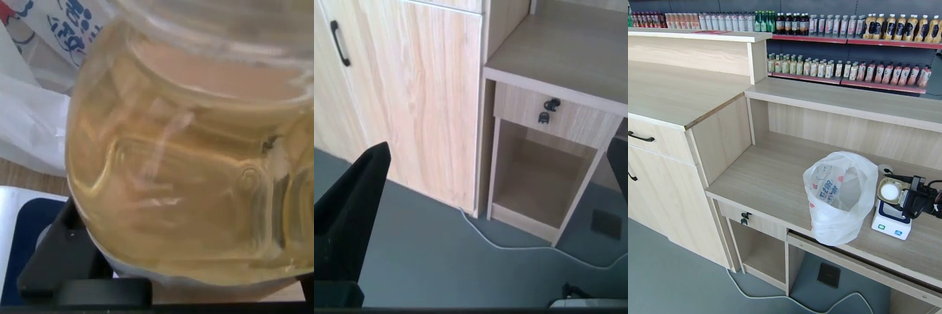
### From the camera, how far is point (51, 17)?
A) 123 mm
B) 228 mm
B

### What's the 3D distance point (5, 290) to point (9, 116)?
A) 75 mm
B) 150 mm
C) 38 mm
A

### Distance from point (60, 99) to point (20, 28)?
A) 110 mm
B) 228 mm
A

